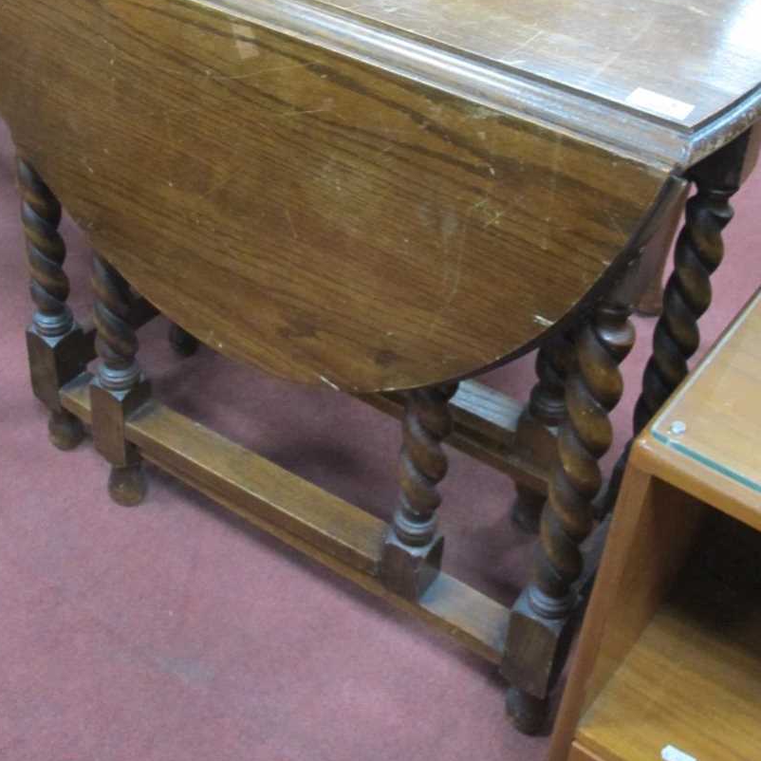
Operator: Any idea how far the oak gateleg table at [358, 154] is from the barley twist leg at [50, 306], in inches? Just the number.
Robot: 26.9
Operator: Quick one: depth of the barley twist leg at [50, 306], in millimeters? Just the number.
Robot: 2183
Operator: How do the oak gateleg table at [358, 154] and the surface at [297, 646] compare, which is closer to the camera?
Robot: oak gateleg table at [358, 154]
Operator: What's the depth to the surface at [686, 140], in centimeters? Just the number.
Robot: 149.9
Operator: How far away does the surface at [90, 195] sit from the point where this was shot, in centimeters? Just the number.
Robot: 192.7
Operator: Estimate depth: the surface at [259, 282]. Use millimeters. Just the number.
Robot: 1816
